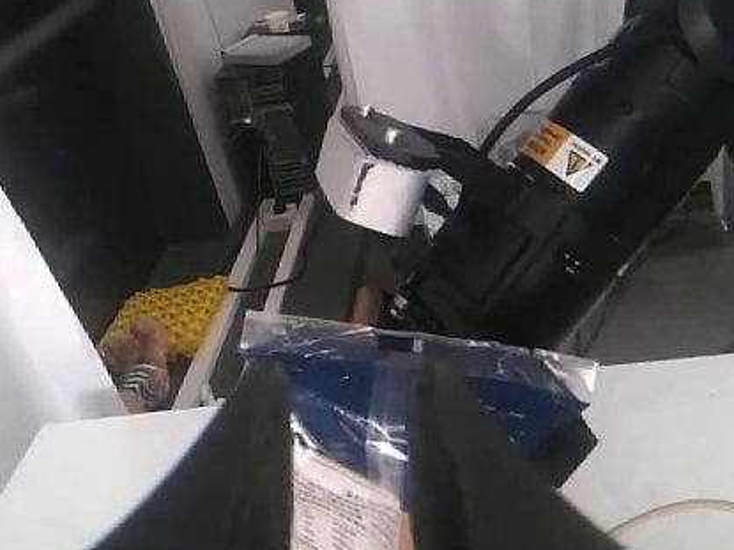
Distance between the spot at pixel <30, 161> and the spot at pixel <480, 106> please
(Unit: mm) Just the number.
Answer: 1342
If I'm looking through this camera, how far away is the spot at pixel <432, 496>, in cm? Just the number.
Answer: 10.5
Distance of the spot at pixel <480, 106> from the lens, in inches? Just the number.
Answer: 91.3
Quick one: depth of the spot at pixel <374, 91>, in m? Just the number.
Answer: 2.378
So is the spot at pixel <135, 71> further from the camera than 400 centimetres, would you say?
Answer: no
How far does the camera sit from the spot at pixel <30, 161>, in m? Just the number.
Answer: 2.569
